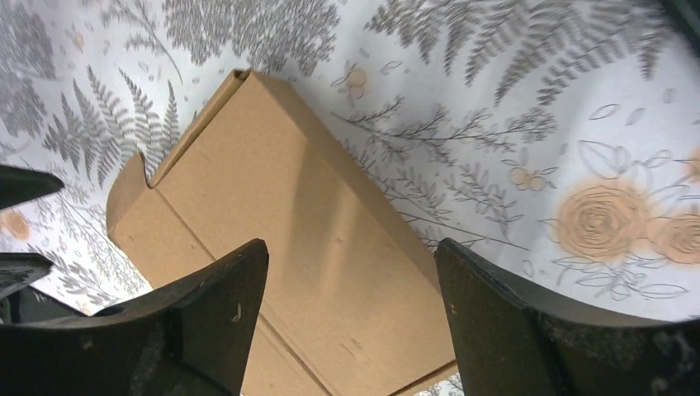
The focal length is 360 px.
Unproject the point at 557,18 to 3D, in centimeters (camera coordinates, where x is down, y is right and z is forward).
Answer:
(-8.9, 9.9, 17.1)

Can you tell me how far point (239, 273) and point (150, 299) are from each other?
0.032 metres

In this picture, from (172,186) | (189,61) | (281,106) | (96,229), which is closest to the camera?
(281,106)

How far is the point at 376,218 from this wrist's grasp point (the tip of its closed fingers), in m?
0.029

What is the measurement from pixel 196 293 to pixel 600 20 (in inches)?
8.06

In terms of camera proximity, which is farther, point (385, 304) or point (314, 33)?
point (314, 33)

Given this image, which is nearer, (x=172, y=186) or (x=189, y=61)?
(x=172, y=186)

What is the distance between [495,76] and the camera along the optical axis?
0.185 meters

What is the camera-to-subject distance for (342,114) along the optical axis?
0.214 m

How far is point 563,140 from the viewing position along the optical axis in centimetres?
18.3

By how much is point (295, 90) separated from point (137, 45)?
12.3cm

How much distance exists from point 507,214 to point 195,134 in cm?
17.5

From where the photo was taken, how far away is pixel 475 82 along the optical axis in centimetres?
18.8

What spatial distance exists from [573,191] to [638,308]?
74 mm

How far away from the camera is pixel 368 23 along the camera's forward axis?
0.645 feet

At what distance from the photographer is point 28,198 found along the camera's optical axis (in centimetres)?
21.2

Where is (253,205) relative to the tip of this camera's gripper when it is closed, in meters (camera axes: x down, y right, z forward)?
(-0.016, -0.051, 0.036)

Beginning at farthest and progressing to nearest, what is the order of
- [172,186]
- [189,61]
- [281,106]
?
[189,61] > [172,186] > [281,106]

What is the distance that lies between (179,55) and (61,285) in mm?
256

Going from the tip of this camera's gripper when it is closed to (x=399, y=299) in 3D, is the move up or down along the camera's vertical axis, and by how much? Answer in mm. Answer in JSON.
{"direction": "down", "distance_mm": 30}

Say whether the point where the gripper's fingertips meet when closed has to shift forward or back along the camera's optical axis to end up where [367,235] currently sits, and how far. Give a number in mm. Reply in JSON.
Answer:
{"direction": "forward", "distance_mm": 24}

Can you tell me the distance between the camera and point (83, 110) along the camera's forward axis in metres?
0.271

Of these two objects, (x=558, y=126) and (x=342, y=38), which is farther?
(x=342, y=38)

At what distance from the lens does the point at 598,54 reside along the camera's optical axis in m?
0.170

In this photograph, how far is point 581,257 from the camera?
19.5 centimetres

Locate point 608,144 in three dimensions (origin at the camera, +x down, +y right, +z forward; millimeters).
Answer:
(-29, 128, 178)

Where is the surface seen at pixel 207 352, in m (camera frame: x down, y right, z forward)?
(0.038, -0.037, 0.090)
